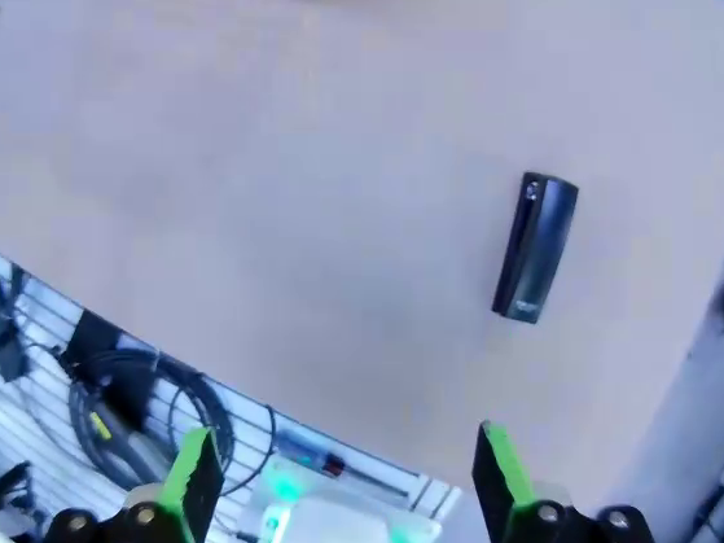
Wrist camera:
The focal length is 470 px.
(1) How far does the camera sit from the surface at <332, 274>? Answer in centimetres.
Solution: The depth is 38.1 cm.
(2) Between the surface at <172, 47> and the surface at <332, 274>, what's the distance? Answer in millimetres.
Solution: I'd say 252 mm.
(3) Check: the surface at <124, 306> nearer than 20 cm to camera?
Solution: no
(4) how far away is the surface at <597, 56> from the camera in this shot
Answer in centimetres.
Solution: It's roughly 35.7 cm from the lens.
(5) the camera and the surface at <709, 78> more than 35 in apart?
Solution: no
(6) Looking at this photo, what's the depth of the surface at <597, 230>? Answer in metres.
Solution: It's roughly 0.370 m from the lens.
